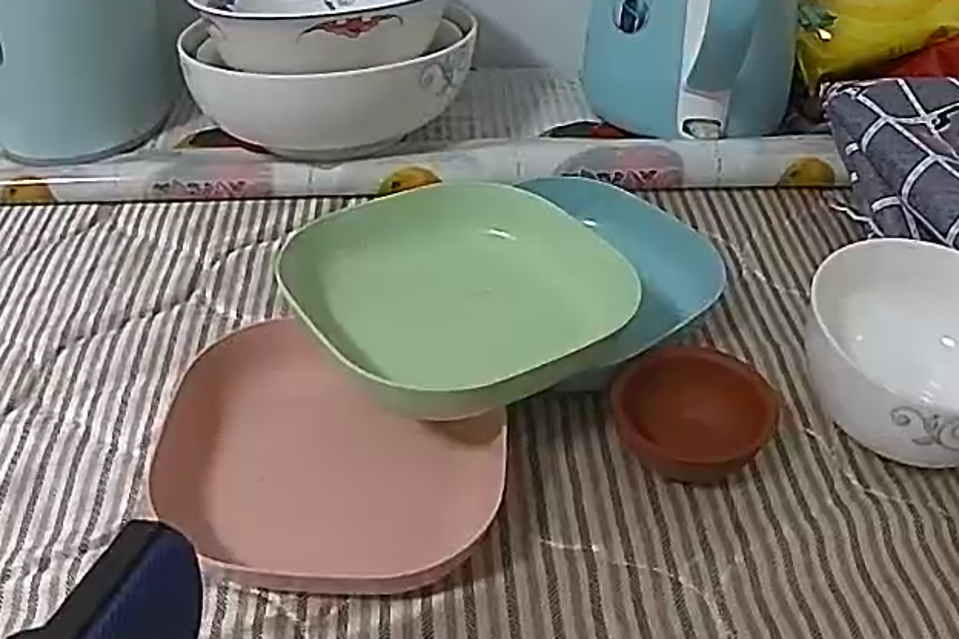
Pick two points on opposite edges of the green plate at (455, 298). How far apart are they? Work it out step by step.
Physical size: about 13.5 cm
Opposite edges: (321, 343), (605, 243)
Apparent size = sqrt((605 - 321)^2 + (343 - 243)^2) = 301 px
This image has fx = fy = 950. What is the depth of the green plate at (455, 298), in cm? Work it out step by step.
Depth = focal length * physical size / apparent size = 950 * 13.5 / 301 = 42.6 cm
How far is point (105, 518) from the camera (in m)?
0.342
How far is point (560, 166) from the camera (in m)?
0.556
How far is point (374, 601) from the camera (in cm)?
32.9
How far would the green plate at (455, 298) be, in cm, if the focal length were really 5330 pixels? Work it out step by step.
Depth = focal length * physical size / apparent size = 5330 * 13.5 / 301 = 239.1 cm
